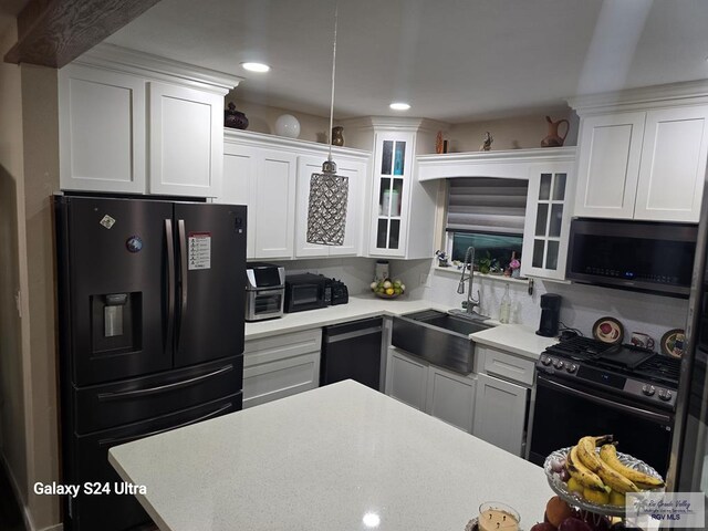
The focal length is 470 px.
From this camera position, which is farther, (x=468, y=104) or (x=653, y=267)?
(x=468, y=104)

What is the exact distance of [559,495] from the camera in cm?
90

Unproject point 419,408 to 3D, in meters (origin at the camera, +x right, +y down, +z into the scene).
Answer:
(0.48, 1.06, 3.47)

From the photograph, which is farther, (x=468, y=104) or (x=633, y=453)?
(x=468, y=104)

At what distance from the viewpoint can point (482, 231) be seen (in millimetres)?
3803

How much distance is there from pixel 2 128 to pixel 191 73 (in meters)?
0.98

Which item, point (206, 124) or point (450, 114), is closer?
point (206, 124)

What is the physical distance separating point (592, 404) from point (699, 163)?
52.3 inches

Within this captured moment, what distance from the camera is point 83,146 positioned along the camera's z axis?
224cm

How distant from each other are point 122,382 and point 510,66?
2398 mm

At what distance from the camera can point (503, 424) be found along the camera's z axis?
9.70ft

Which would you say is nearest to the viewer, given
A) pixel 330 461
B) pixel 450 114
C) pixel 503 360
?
pixel 330 461

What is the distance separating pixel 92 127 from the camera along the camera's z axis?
89.0 inches

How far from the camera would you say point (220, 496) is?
4.21 feet

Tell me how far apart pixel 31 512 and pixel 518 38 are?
122 inches

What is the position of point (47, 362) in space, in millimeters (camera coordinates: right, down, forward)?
(-1459, 460, 2238)

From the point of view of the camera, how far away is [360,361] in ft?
11.7

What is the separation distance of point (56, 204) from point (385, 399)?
1.72 meters

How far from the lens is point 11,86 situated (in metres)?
2.14

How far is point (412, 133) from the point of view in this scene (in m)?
3.75

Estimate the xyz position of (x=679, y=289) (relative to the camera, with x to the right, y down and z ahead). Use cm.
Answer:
(167, 12, 241)

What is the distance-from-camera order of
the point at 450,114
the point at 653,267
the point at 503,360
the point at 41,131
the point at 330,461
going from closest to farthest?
the point at 330,461
the point at 41,131
the point at 653,267
the point at 503,360
the point at 450,114

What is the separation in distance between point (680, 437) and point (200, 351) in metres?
2.29
